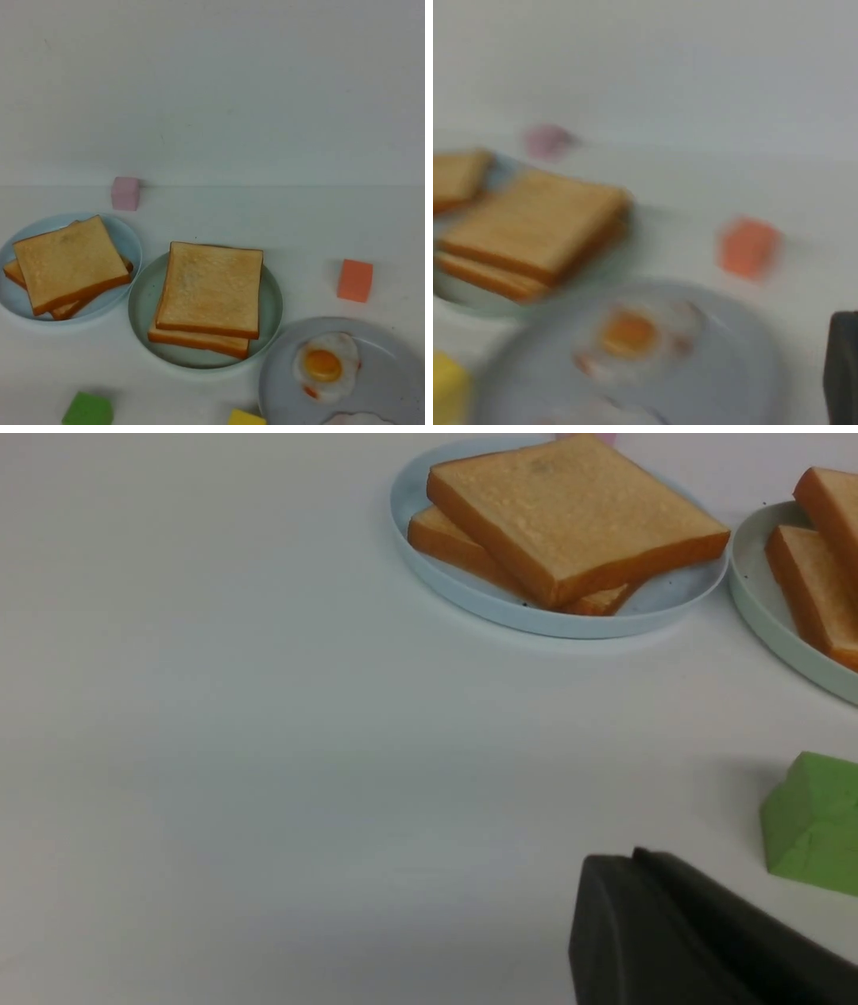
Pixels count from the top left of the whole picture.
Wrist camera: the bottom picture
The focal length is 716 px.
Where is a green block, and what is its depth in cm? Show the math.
Position in the image: (815, 822)
Opposite edges: (808, 751), (808, 883)
Apparent size = 883 - 751 = 132 px
Actual size ≈ 4.9 cm
Distance = focal length × actual size / apparent size = 716 × 4.9 / 132 = 26.6 cm
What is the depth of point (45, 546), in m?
0.38
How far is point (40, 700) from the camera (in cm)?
30.6
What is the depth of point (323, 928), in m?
0.24
